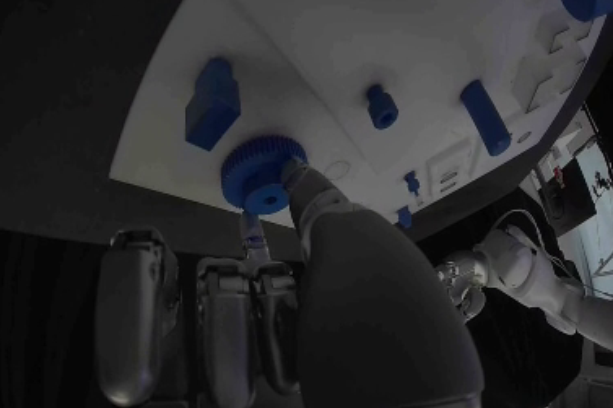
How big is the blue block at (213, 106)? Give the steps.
True size ≈ 2.9 cm
Endpoints: (199, 146), (230, 65)
Apparent size = √((230 − 199)² + (146 − 65)²) = 87 px
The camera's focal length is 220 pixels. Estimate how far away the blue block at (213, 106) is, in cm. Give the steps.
Depth = focal length × true size ÷ apparent size = 220 × 2.9 ÷ 87 = 7.3 cm
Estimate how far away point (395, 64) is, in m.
0.087
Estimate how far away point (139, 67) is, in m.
0.070
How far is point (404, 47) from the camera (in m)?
0.079
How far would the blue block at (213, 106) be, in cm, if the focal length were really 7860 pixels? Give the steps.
Depth = focal length × true size ÷ apparent size = 7860 × 2.9 ÷ 87 = 262.0 cm
